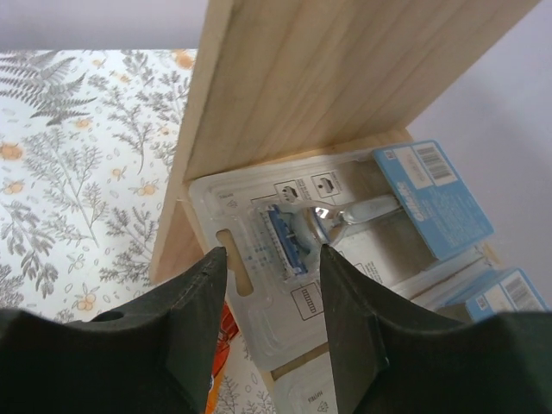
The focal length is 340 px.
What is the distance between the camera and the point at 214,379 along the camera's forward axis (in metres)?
0.314

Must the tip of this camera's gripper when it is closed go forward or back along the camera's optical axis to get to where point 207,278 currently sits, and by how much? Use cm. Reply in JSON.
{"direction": "back", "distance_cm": 4.3}

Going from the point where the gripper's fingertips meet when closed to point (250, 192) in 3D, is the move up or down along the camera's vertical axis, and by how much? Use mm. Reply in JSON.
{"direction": "up", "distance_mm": 29}

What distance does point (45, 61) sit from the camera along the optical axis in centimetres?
43.0

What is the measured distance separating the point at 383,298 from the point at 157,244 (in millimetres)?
226

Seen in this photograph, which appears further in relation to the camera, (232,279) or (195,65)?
(232,279)

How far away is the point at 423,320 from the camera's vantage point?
71 mm

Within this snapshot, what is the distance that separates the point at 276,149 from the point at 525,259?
351 mm

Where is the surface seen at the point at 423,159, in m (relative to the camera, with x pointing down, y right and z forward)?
(-0.036, 0.103, 0.236)

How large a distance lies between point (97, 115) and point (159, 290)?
0.406 meters

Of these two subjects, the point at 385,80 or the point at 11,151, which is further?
the point at 11,151

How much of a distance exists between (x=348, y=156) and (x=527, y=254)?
29.1 cm

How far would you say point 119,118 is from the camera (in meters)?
0.433

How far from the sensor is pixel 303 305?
0.568 ft

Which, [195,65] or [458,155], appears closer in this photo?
[195,65]

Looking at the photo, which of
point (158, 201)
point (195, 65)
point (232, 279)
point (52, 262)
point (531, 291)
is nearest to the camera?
point (195, 65)

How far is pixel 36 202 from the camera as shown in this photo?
1.149ft

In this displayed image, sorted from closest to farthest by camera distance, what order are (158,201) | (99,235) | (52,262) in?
(52,262) → (99,235) → (158,201)

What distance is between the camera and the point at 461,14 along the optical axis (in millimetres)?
161

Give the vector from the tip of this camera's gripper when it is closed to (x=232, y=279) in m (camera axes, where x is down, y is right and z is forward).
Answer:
(0.014, -0.020, 0.017)

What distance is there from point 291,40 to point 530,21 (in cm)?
34.4

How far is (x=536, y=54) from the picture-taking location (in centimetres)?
33.4

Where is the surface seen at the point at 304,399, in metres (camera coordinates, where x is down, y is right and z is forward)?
(0.086, 0.013, 0.154)

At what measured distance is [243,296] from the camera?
165 millimetres

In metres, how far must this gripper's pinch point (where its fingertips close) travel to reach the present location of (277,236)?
0.030

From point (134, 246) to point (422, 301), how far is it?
0.963ft

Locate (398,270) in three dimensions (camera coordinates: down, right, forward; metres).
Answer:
(0.037, 0.075, 0.208)
